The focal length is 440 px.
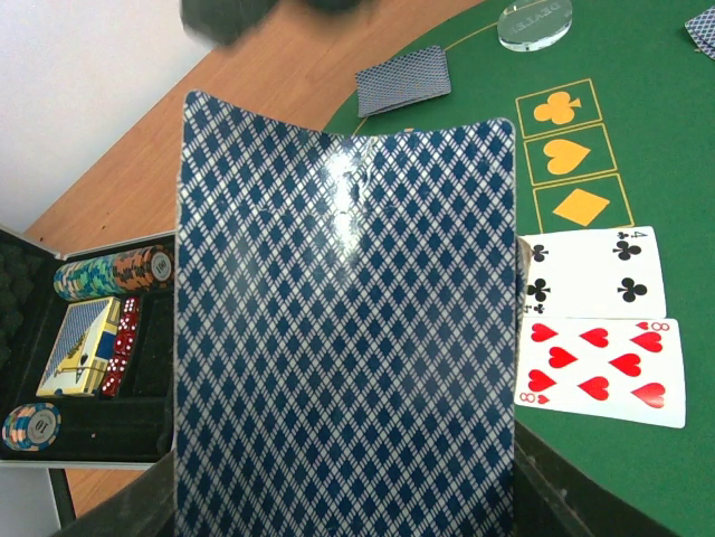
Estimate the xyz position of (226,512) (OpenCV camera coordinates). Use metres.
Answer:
(-0.016, 0.030, 0.054)

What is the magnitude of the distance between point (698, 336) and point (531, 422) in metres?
0.103

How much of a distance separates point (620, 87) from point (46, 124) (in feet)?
2.037

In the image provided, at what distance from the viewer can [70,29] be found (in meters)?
0.494

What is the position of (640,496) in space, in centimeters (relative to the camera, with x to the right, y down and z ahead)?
(14.7, 11.6, 22.2)

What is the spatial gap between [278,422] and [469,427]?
0.029m

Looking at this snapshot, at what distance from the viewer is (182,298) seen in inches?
2.58

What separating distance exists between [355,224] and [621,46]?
0.375m

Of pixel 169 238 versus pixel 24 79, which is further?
pixel 24 79

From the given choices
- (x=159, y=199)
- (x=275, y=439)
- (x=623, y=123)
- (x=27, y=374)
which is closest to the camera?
(x=275, y=439)

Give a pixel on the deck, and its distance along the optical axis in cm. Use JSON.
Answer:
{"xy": [346, 336], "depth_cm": 7.0}

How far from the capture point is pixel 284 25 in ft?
1.778

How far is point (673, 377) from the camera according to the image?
0.233 meters

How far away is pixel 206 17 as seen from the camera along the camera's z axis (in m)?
0.119

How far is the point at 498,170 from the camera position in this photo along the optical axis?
7.2 centimetres

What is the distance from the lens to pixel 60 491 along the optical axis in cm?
42.1

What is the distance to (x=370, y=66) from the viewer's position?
1.459 feet

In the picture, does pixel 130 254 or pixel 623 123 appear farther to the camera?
pixel 130 254
